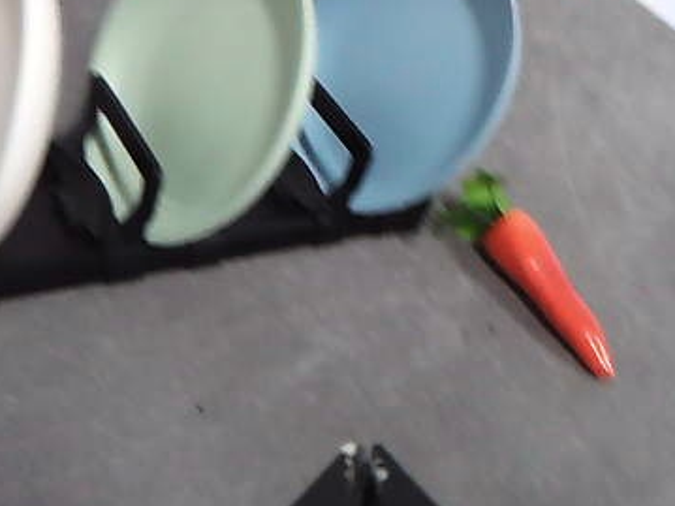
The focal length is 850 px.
Operator: How far forward until the jaws are level with the green plate at (205, 47)? A rough figure will do. Answer in a sentence.
Robot: Projected onto the approach axis, the distance from the fingertips to the green plate at (205, 47) comes to 43 centimeters.
Operator: Where do I need to move, side to side and up and down, to be pointing at the green plate at (205, 47)? A rough figure will do. Answer in a sentence.
Robot: Along its own axes, the gripper should go toward the green plate at (205, 47) by 10 centimeters to the left and 3 centimeters up.
